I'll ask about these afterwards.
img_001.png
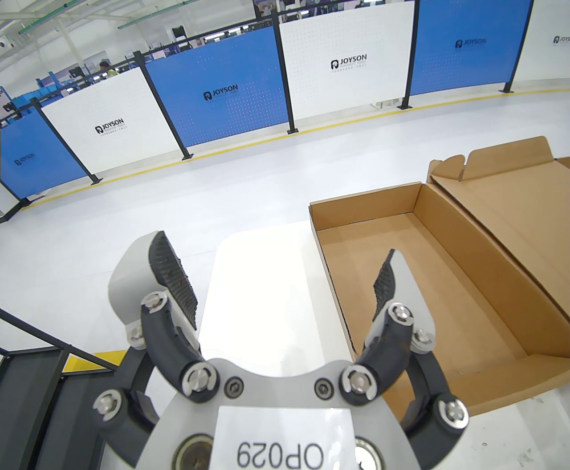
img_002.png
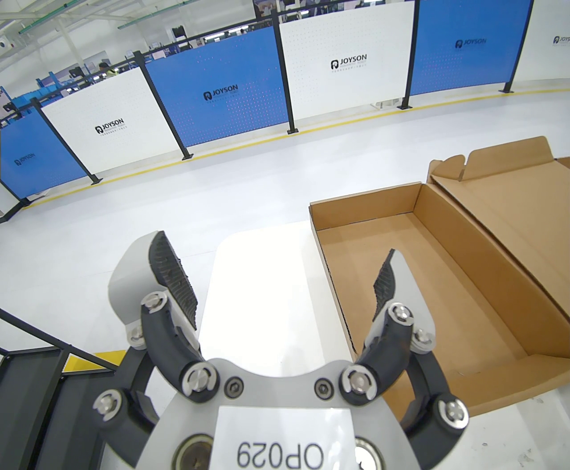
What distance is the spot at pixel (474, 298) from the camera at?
Looking through the camera, the spot at pixel (474, 298) is about 28cm away.
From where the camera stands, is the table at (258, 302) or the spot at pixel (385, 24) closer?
Comparing the table at (258, 302) with the spot at pixel (385, 24), the nearer to the camera is the table at (258, 302).
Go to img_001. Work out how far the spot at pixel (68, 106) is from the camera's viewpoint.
The camera is separated from the spot at pixel (68, 106) by 207cm.
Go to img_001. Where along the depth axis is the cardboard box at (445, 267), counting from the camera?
From where the picture was taken, the cardboard box at (445, 267) is about 32cm away.
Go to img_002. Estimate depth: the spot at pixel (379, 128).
The distance from the camera to the spot at pixel (379, 128) comes out to 221cm.
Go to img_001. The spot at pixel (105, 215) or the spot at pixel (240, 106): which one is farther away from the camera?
Between the spot at pixel (105, 215) and the spot at pixel (240, 106), the greater distance from the camera belongs to the spot at pixel (240, 106).
